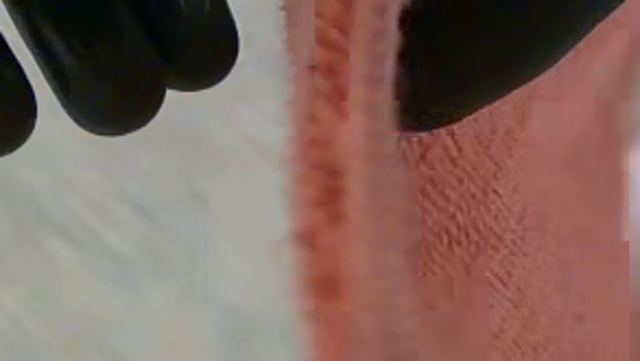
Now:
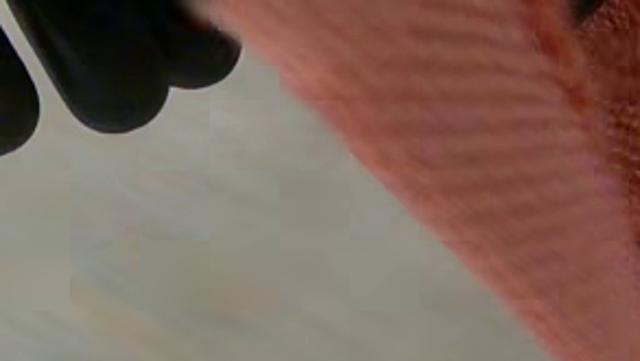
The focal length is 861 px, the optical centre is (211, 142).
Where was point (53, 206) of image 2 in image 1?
out of view
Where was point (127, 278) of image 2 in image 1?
out of view
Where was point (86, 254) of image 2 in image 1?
out of view
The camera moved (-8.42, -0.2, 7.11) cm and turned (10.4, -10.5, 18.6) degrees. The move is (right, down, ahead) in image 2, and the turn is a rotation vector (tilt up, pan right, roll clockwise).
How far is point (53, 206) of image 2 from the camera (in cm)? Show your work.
Match in image 1: out of view, so can't triangulate
Estimated depth: about 53.3 cm
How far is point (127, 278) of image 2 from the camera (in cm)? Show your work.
Match in image 1: out of view, so can't triangulate
Estimated depth: about 52.6 cm
